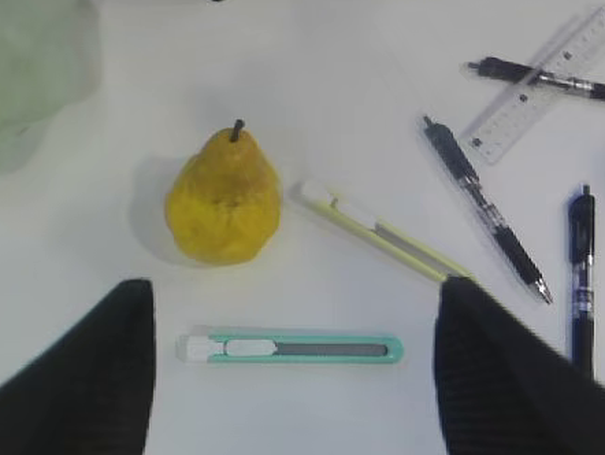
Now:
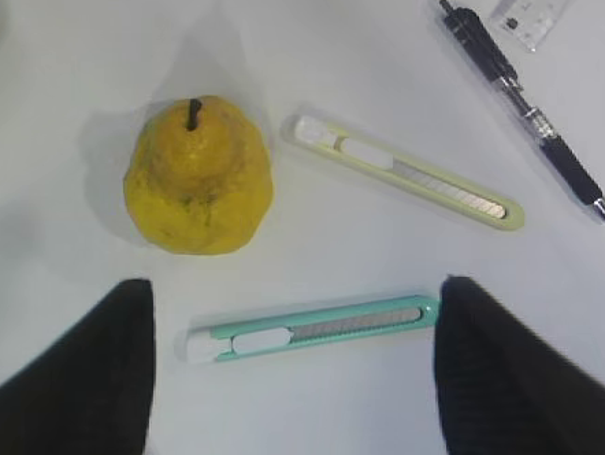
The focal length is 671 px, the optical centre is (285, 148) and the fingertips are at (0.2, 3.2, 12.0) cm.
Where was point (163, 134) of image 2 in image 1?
[211, 144]
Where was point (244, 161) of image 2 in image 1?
[263, 184]
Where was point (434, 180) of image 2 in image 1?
[408, 245]
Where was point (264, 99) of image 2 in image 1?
[280, 166]
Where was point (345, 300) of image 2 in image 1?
[325, 331]
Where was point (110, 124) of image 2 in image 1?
[158, 165]
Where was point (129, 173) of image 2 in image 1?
[172, 188]
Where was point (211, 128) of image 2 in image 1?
[246, 145]
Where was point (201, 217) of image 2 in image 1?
[225, 217]
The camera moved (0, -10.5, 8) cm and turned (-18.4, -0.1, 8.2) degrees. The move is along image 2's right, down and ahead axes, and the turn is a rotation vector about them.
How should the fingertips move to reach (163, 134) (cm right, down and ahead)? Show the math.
In image 1: (211, 144)
Lens distortion: small
With the camera's turn undone = (211, 144) rotated by (18.4, 0.1, -8.2) degrees = (192, -67)
Shift in y = -67 - 134 = -201 px
Pixels from centre = -67 - 148 = -215 px
Depth = (focal length * move down - pixels from centre * move ahead) / shift = (671 * (-10.5) - (-215) * 8) / (-201) = (-7045.5 - (-1720)) / (-201) = -5325.5 / (-201) = 26.5 cm
Right of the camera = (x - centre x) * depth / focal length = (163 - 285) * 26.5 / 671 = -4.8 cm
Down from the camera = (y - centre y) * depth / focal length = (134 - 148) * 26.5 / 671 = -0.6 cm
Offset = (right, down, depth) - fingertips = (-4.8, -0.6, 26.5) - (0.2, 3.2, 12.0) = (-5.0, -3.8, 14.5) cm
Between the fingers? no
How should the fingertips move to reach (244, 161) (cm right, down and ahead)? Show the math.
In image 1: (263, 184)
Lens distortion: small
With the camera's turn undone = (263, 184) rotated by (18.4, 0.1, -8.2) degrees = (253, -32)
Shift in y = -32 - 161 = -193 px
Pixels from centre = -32 - 148 = -180 px
Depth = (focal length * move down - pixels from centre * move ahead) / shift = (671 * (-10.5) - (-180) * 8) / (-193) = (-7045.5 - (-1440)) / (-193) = -5605.5 / (-193) = 29.0 cm
Right of the camera = (x - centre x) * depth / focal length = (244 - 285) * 29.0 / 671 = -1.8 cm
Down from the camera = (y - centre y) * depth / focal length = (161 - 148) * 29.0 / 671 = 0.6 cm
Offset = (right, down, depth) - fingertips = (-1.8, 0.6, 29.0) - (0.2, 3.2, 12.0) = (-2.0, -2.6, 17.0) cm
Between the fingers? no
